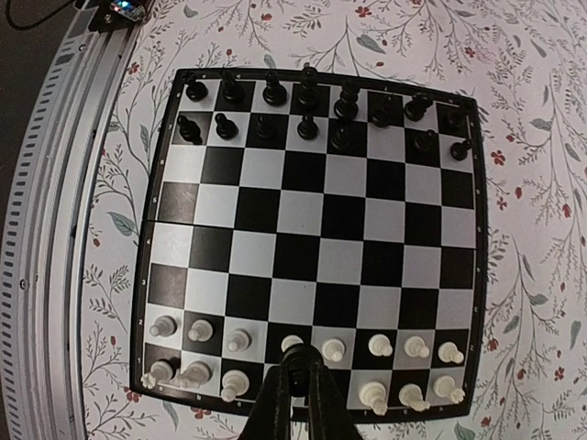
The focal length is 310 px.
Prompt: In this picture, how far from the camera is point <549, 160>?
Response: The camera sees point <549, 160> at a depth of 25.3 cm.

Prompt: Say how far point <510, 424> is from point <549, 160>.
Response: The distance separating point <510, 424> and point <549, 160> is roughly 27.4 cm.

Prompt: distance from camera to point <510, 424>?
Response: Point <510, 424> is at a depth of 20.6 cm.

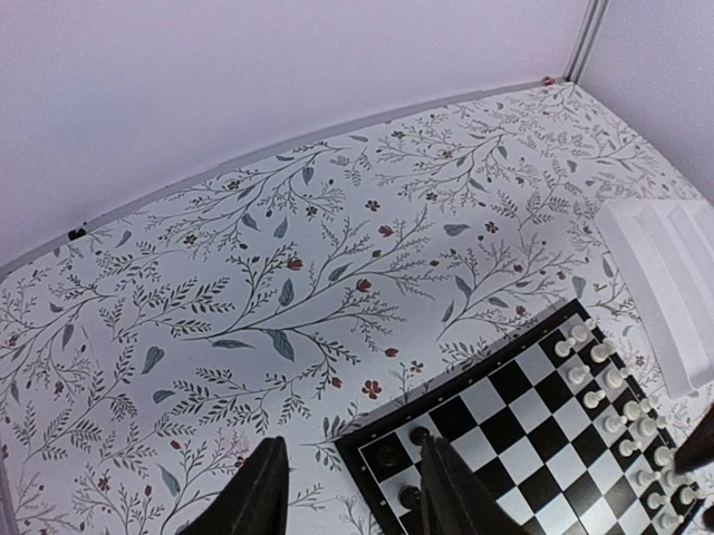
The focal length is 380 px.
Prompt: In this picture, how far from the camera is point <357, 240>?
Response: The camera sees point <357, 240> at a depth of 40.9 cm.

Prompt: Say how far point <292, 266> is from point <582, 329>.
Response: The distance separating point <292, 266> and point <582, 329> is roughly 30.4 cm.

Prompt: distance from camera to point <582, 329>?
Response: Point <582, 329> is at a depth of 33.0 cm.

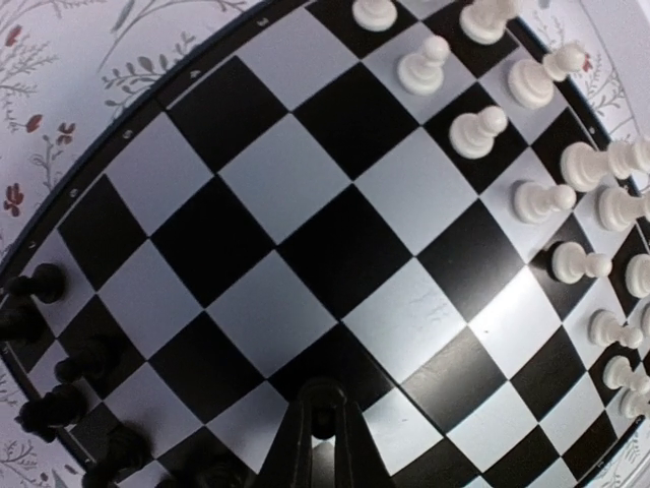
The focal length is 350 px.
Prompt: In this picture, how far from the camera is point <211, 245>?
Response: The camera sees point <211, 245> at a depth of 11.0 cm.

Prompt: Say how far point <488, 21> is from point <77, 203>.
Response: The distance separating point <488, 21> and point <77, 203> is roughly 16.8 cm.

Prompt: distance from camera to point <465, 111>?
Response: Point <465, 111> is at a depth of 11.1 cm.

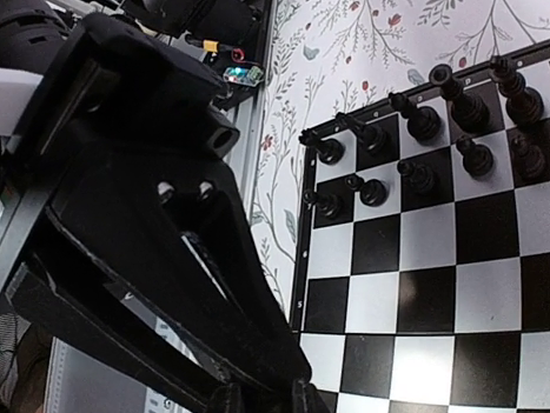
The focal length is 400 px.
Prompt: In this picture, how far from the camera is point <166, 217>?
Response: The camera sees point <166, 217> at a depth of 9.4 cm.

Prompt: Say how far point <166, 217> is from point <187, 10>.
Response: The distance separating point <166, 217> and point <187, 10> is roughly 34.1 cm.

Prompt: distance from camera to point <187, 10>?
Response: Point <187, 10> is at a depth of 36.4 cm.

